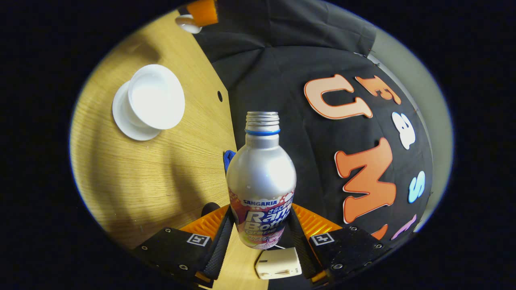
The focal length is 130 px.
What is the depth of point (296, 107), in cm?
53.8
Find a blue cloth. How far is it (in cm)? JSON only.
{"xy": [228, 154], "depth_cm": 44.9}
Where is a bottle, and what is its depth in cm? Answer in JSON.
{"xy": [260, 176], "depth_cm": 8.5}
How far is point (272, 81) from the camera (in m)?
0.604
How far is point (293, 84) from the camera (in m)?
0.573
